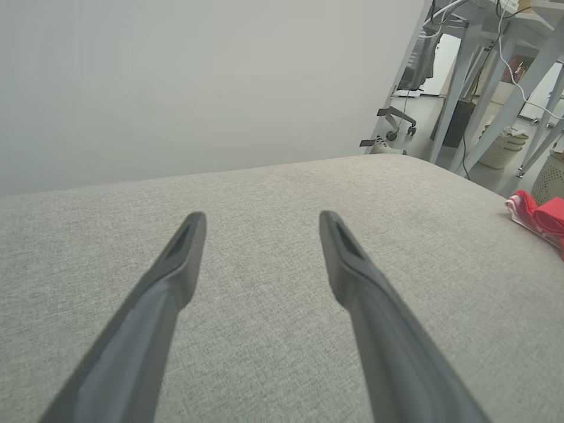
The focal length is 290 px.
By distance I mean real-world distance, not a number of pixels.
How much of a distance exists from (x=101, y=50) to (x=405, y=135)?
6.658 feet

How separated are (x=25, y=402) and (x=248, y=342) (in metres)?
0.11

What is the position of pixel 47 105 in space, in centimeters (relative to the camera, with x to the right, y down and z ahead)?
(-34.7, -15.8, 37.6)

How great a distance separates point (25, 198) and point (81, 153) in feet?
0.77

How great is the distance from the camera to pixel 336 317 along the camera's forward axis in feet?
0.65

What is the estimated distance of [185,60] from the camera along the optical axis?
0.45 m

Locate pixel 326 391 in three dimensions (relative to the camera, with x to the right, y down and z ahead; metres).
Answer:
(0.024, 0.096, 0.158)

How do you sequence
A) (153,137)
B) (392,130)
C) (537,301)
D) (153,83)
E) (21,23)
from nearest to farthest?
(537,301), (21,23), (153,83), (153,137), (392,130)

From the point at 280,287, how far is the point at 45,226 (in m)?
0.19

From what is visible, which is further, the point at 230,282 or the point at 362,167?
the point at 362,167

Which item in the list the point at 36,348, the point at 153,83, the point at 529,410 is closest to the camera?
the point at 36,348

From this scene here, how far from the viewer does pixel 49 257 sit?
0.18 metres

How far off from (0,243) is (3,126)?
306 millimetres

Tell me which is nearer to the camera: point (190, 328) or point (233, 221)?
point (190, 328)

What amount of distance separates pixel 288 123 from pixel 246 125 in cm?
11.2

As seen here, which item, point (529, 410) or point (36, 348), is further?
point (529, 410)

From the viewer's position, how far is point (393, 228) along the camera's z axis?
0.32 meters

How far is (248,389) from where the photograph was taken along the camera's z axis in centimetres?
14.7

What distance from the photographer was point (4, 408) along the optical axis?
11.0 centimetres

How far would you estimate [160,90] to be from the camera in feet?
1.50

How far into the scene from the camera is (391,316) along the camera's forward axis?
0.07m

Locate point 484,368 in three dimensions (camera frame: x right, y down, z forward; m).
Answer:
(0.132, 0.102, 0.199)

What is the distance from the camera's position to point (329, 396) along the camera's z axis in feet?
0.51
